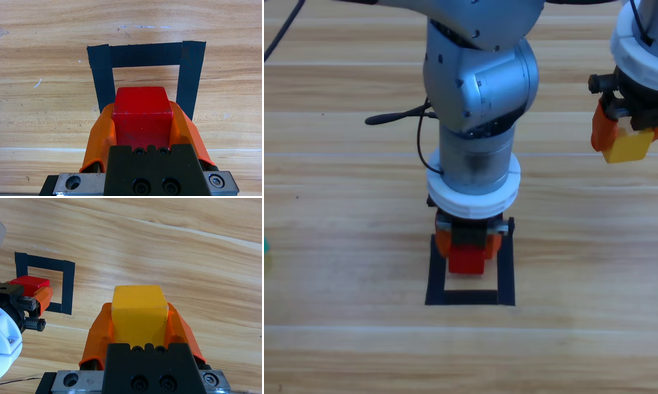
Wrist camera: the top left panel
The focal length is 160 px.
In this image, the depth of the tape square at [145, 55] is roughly 14.3 centimetres.
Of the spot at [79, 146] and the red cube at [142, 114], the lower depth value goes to the red cube at [142, 114].
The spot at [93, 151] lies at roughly 8.9 centimetres from the camera.
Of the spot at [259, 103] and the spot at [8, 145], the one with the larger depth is the spot at [8, 145].
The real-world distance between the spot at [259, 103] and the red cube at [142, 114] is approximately 13.5 centimetres.
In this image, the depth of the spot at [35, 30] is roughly 13.8 centimetres.
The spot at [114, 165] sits 6.6 centimetres from the camera.
